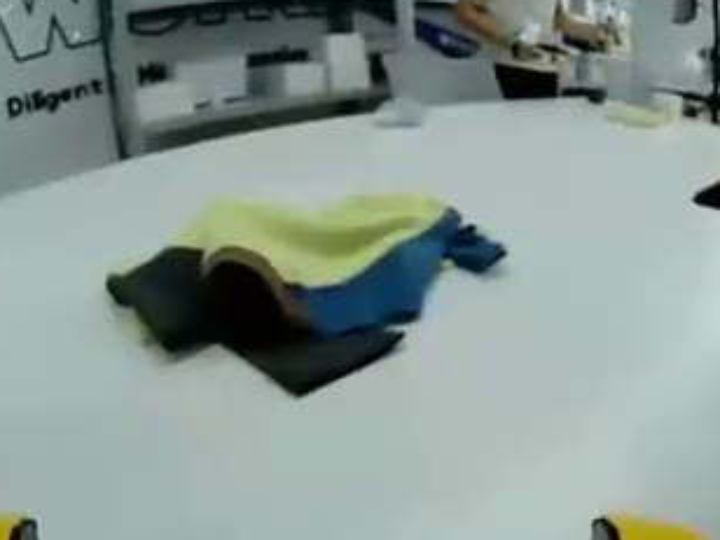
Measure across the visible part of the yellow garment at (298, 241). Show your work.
True span: about 19.0 cm
Opposite edges: (183, 246), (407, 238)
Span in pixels = sqrt((407 - 183)^2 + (246 - 238)^2) = 224 px
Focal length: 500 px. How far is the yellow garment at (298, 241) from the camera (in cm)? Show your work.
Depth = focal length * true span / span in pixels = 500 * 19.0 / 224 = 42.4 cm
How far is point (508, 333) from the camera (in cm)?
33.0
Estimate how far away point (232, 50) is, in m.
2.565
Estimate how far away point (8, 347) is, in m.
0.360
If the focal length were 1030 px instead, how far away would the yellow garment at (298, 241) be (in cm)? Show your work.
Depth = focal length * true span / span in pixels = 1030 * 19.0 / 224 = 87.4 cm
